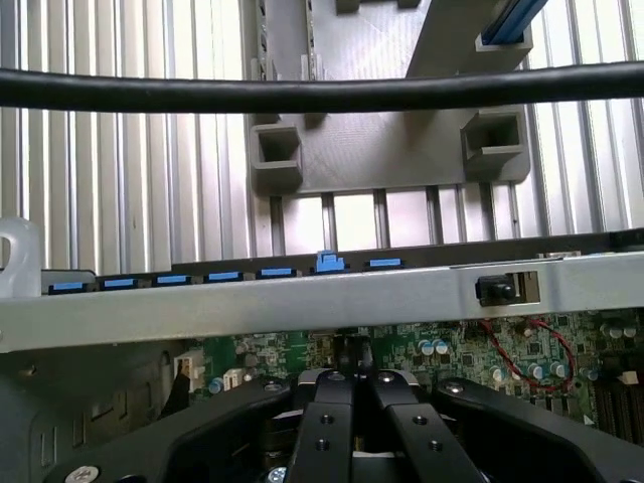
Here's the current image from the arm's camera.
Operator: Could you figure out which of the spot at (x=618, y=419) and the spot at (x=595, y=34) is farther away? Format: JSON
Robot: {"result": "spot at (x=595, y=34)"}
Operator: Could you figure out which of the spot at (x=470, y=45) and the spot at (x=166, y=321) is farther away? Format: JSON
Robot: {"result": "spot at (x=470, y=45)"}
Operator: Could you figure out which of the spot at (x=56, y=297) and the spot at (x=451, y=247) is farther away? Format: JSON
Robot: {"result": "spot at (x=451, y=247)"}
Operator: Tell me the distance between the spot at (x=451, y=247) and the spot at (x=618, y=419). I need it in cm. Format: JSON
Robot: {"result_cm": 15.5}
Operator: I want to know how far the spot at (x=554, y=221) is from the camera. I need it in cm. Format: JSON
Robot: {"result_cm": 29.3}
